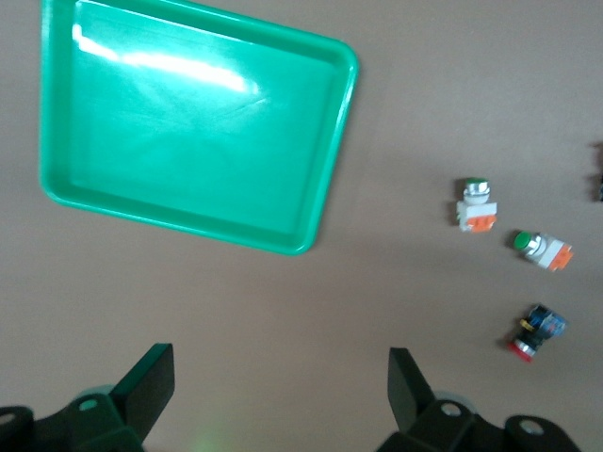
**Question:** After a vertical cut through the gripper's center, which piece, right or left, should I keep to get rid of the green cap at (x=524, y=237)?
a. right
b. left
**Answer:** b.

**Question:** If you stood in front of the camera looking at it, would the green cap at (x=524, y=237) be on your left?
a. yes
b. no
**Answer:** a.

